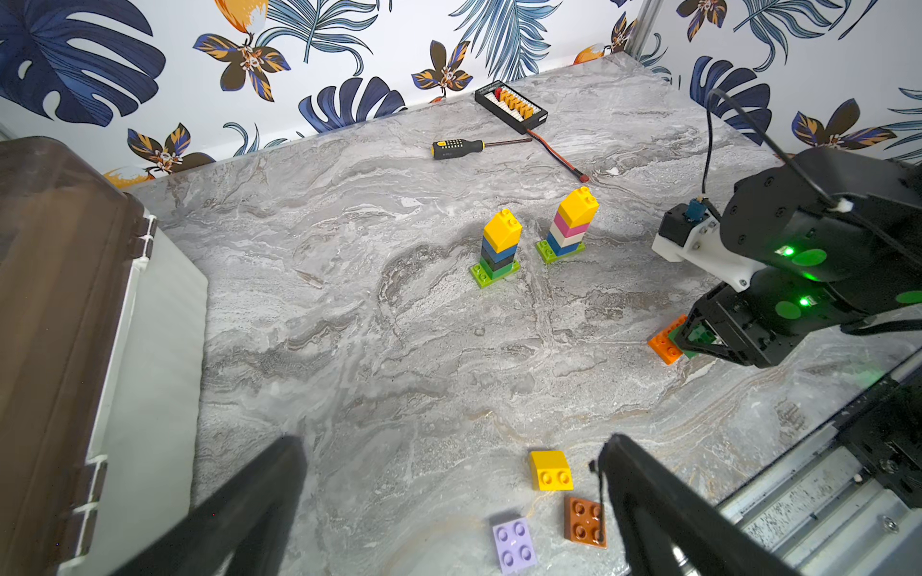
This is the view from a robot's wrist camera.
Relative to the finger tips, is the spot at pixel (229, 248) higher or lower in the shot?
higher

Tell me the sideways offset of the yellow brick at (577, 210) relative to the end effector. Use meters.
0.154 meters to the right

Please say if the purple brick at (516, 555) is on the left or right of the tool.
right

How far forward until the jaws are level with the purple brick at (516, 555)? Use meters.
about 0.085 meters

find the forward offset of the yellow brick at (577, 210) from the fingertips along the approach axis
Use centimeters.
about 32.6 centimeters

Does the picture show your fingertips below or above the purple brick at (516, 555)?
above

